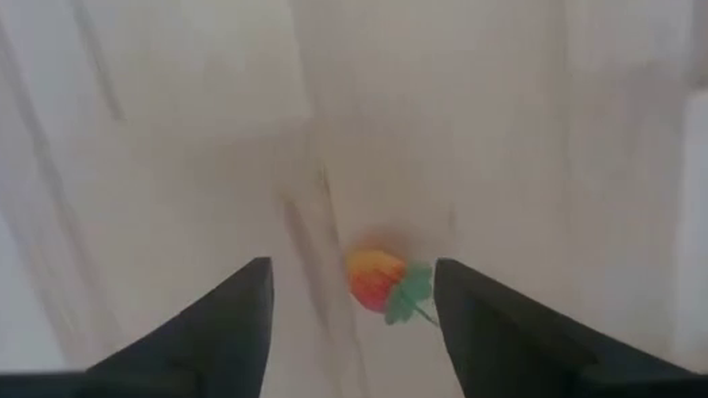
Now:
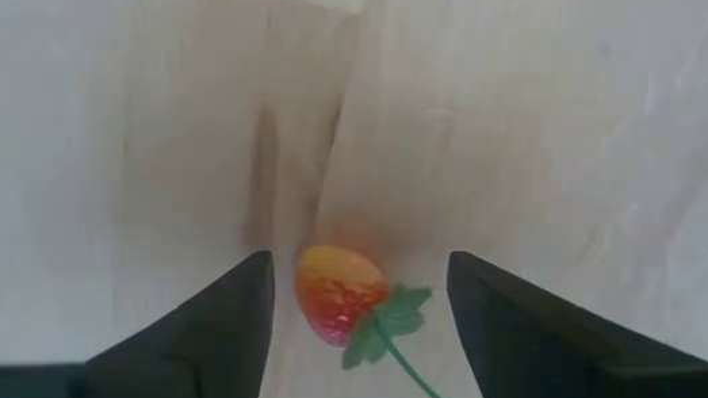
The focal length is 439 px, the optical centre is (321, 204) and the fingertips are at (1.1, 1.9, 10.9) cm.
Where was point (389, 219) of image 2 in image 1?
[389, 227]
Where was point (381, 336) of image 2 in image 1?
[408, 302]
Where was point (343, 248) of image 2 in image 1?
[368, 253]
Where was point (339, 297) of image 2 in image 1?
[378, 285]
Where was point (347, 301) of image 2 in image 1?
[384, 286]
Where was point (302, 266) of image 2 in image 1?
[348, 266]
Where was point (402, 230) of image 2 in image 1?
[404, 231]
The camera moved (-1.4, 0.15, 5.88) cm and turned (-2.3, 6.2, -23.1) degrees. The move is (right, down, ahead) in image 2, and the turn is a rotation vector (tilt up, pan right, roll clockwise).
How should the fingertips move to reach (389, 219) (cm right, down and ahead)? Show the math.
Same point in image 1: (389, 227)
Lens distortion: small
Without the rotation = (389, 227) rotated by (2.3, -6.2, 23.1) degrees = (331, 225)
Parallax in x = 331 - 389 = -58 px
Pixels from centre = 331 - 321 = 10 px
Depth = (focal length × move right - pixels from centre × move ahead) / parallax = (439 × (-1.4) - 10 × 5.88) / (-58) = (-614.6 - 58.8) / (-58) = -673.4 / (-58) = 11.6 cm
Right of the camera = (x - centre x) × depth / focal length = (389 - 321) × 11.6 / 439 = 1.8 cm
Down from the camera = (y - centre y) × depth / focal length = (219 - 204) × 11.6 / 439 = 0.4 cm
Offset = (right, down, depth) - fingertips = (1.8, 0.4, 11.6) - (1.1, 1.9, 10.9) = (0.7, -1.5, 0.7) cm
Is that point where the fingertips would close? maybe
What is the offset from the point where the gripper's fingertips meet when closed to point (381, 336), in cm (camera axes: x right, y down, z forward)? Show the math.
Same point in image 1: (408, 302)
Lens distortion: small
Without the rotation = (408, 302) rotated by (2.3, -6.2, 23.1) degrees = (319, 300)
Parallax in x = 319 - 381 = -62 px
Pixels from centre = 319 - 321 = -2 px
Depth = (focal length × move right - pixels from centre × move ahead) / parallax = (439 × (-1.4) - (-2) × 5.88) / (-62) = (-614.6 - (-11.76)) / (-62) = -602.84 / (-62) = 9.7 cm
Right of the camera = (x - centre x) × depth / focal length = (381 - 321) × 9.7 / 439 = 1.3 cm
Down from the camera = (y - centre y) × depth / focal length = (336 - 204) × 9.7 / 439 = 2.9 cm
Offset = (right, down, depth) - fingertips = (1.3, 2.9, 9.7) - (1.1, 1.9, 10.9) = (0.2, 1.0, -1.2) cm
Is that point where the fingertips would close? yes
